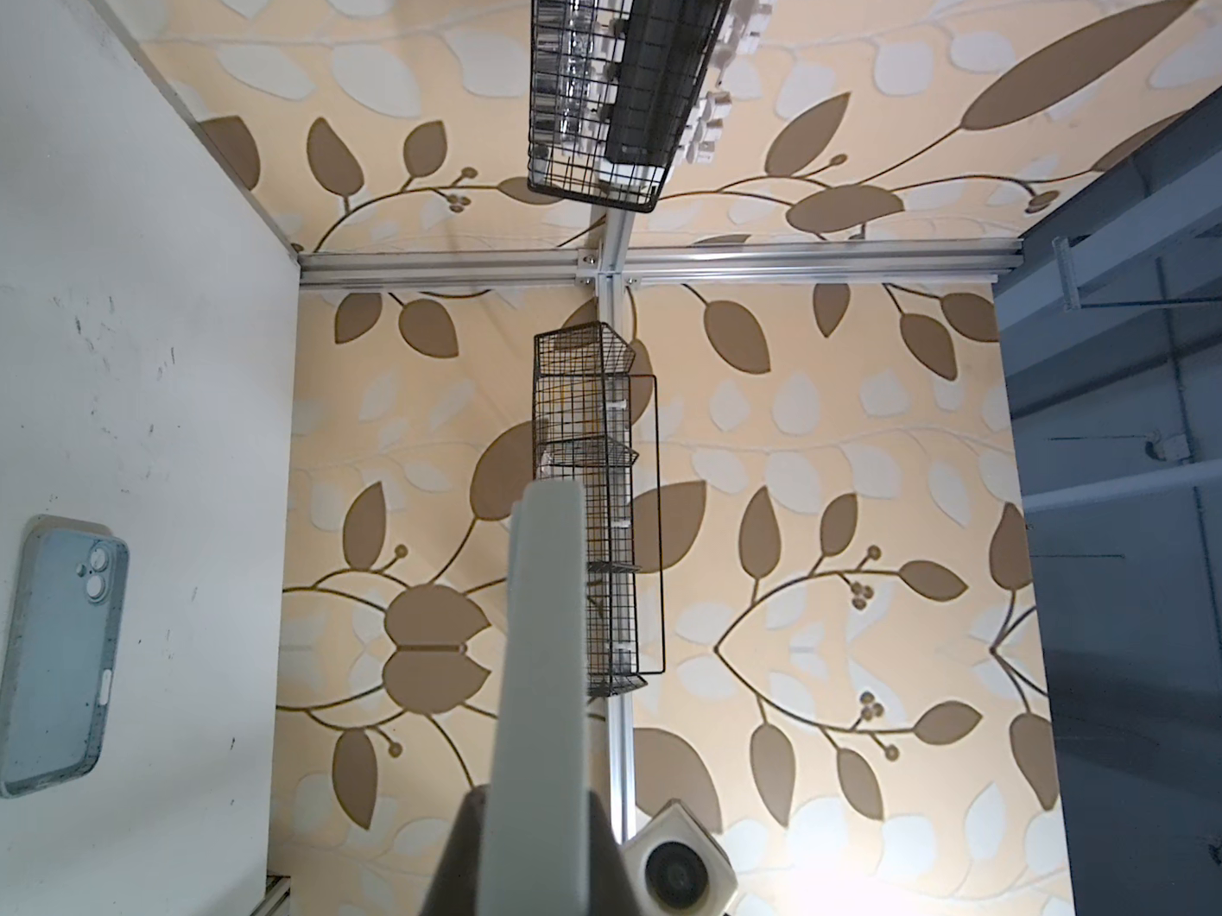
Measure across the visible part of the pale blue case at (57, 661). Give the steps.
Actual size ≈ 7.5 cm
Endpoints: (5, 653), (114, 671)
Size in pixels = √((114 − 5)² + (671 − 653)²) = 110 px
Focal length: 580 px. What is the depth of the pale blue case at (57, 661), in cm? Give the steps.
Distance = focal length × actual size ÷ size in pixels = 580 × 7.5 ÷ 110 = 39.5 cm
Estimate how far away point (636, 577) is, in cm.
72.9
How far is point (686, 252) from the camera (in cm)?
77.3
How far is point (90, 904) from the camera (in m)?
0.397
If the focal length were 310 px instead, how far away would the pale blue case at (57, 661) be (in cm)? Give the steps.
Distance = focal length × actual size ÷ size in pixels = 310 × 7.5 ÷ 110 = 21.1 cm
